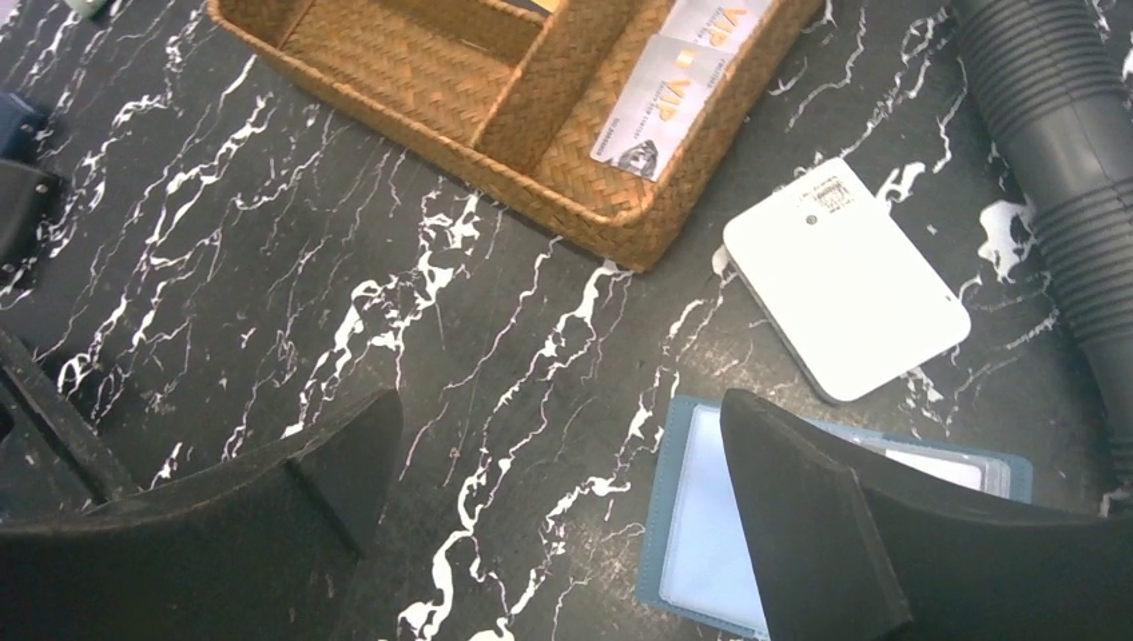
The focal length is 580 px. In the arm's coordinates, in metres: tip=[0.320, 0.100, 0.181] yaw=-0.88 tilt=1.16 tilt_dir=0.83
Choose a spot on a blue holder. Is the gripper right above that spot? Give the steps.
Blue holder: at (695, 521)
Where the gripper would land: (644, 439)
Gap right in the picture: about 0.025 m
Gap up in the picture: about -0.040 m
Picture right, in the arm's axes = (cos(yaw), sin(yaw)) = (cos(-0.88), sin(-0.88)) = (0.637, -0.771)
Picture up, in the arm's axes = (-sin(yaw), cos(yaw)) = (0.771, 0.637)
Move = gap right * picture right + gap up * picture up = 0.025 * (0.637, -0.771) + (-0.040) * (0.771, 0.637) = (-0.015, -0.045) m
Target = tip + move = (0.320, 0.100) + (-0.015, -0.045) = (0.305, 0.055) m
Length of the move = sqrt((-0.015)^2 + (-0.045)^2) = 0.047 m
Lined up (within 0.02 m)? 0.047 >= 0.02, so no
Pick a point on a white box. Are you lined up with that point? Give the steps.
White box: at (842, 273)
Where the gripper would land: (644, 439)
Gap right in the picture: about 0.100 m
Gap up in the picture: about 0.071 m
Picture right, in the arm's axes = (cos(yaw), sin(yaw)) = (cos(-0.88), sin(-0.88)) = (0.637, -0.771)
Picture up, in the arm's axes = (-sin(yaw), cos(yaw)) = (0.771, 0.637)
Move = gap right * picture right + gap up * picture up = 0.100 * (0.637, -0.771) + 0.071 * (0.771, 0.637) = (0.118, -0.032) m
Target = tip + move = (0.320, 0.100) + (0.118, -0.032) = (0.438, 0.068) m
Length of the move = sqrt(0.118^2 + (-0.032)^2) = 0.122 m
Lined up (within 0.02 m)? 0.122 >= 0.02, so no
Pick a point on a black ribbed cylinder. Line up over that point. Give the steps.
Black ribbed cylinder: at (1056, 160)
Where the gripper would land: (644, 439)
Gap right in the picture: about 0.185 m
Gap up in the picture: about 0.106 m
Picture right, in the arm's axes = (cos(yaw), sin(yaw)) = (cos(-0.88), sin(-0.88)) = (0.637, -0.771)
Picture up, in the arm's axes = (-sin(yaw), cos(yaw)) = (0.771, 0.637)
Move = gap right * picture right + gap up * picture up = 0.185 * (0.637, -0.771) + 0.106 * (0.771, 0.637) = (0.200, -0.075) m
Target = tip + move = (0.320, 0.100) + (0.200, -0.075) = (0.520, 0.025) m
Length of the move = sqrt(0.200^2 + (-0.075)^2) = 0.214 m
Lined up already (within 0.02 m)? 0.214 >= 0.02, so no
